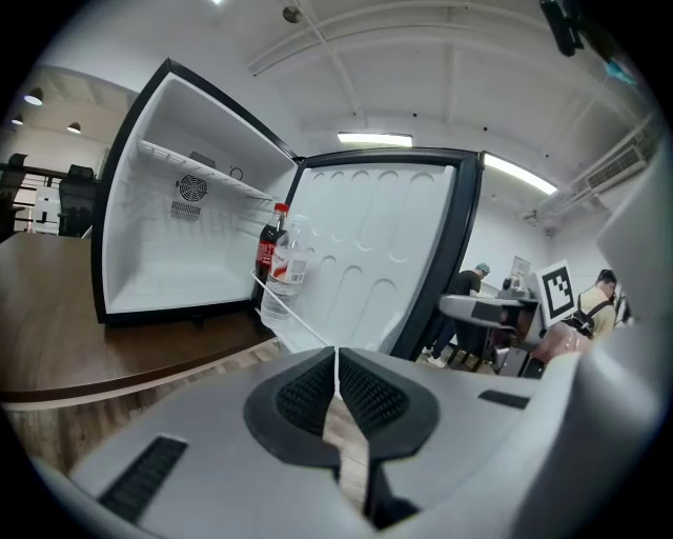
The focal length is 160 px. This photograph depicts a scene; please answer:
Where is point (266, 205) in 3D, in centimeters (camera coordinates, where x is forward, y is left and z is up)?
(44.7, 21.1, 19.3)

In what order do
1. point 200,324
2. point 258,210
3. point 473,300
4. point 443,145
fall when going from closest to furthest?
point 473,300, point 200,324, point 258,210, point 443,145

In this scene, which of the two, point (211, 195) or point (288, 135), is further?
point (288, 135)

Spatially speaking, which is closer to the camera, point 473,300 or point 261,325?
point 473,300

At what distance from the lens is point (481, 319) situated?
0.449ft

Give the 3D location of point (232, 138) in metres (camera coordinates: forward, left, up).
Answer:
(0.285, 0.253, 0.322)

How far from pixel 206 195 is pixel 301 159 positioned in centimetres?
31.7

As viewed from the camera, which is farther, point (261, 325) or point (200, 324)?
point (261, 325)

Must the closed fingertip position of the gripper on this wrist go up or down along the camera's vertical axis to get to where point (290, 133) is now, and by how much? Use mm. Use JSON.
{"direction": "up", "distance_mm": 2965}

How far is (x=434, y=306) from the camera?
0.181 m

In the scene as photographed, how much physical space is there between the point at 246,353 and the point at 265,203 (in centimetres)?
43.1

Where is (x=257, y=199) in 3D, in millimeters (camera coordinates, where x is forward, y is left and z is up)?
(467, 257, 228)

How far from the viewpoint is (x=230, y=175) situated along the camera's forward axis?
435mm

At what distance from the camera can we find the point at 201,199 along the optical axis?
382 mm

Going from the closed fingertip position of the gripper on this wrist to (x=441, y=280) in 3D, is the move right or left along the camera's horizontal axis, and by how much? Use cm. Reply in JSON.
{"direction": "right", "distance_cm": 12.5}

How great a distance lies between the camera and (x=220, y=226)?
0.476 metres

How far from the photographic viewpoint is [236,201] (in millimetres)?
485

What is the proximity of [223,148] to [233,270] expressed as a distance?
1.301ft

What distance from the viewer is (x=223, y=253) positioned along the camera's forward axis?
51.9 centimetres

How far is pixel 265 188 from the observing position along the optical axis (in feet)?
1.492

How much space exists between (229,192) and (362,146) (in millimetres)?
3551

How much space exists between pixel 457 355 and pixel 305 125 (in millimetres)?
5519

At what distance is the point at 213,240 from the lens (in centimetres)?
47.4

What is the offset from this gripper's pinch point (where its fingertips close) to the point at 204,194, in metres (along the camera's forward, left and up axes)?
(0.273, 0.413, 0.284)

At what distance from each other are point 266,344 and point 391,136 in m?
2.800

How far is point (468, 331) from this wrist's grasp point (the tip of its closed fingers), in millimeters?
175

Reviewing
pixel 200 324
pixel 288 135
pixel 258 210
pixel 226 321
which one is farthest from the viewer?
pixel 288 135
